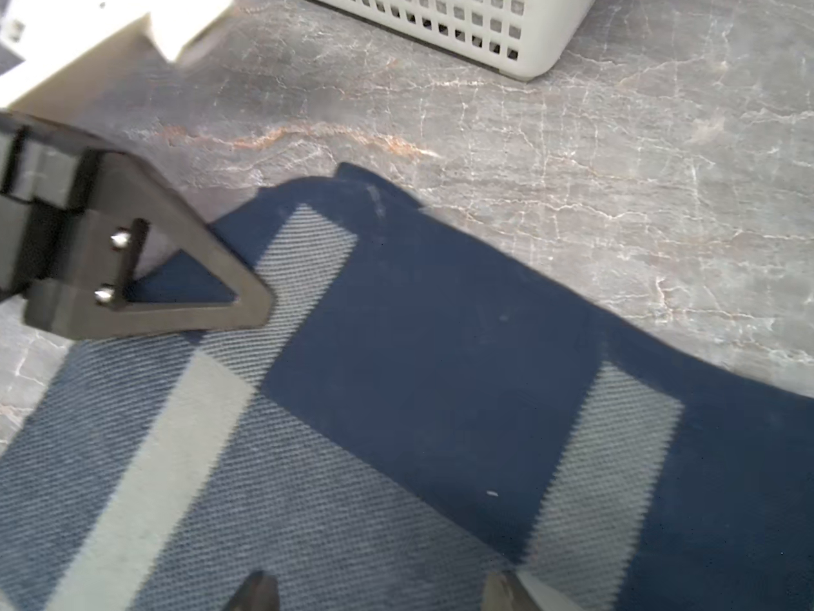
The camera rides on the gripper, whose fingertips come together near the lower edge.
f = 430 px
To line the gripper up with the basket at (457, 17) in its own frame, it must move 13.8 cm up.
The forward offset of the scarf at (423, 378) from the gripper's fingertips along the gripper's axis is 11.0 cm.
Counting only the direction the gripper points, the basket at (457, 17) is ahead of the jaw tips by 23.2 cm.
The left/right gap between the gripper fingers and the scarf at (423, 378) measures 2.2 cm right.
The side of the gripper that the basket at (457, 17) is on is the right.
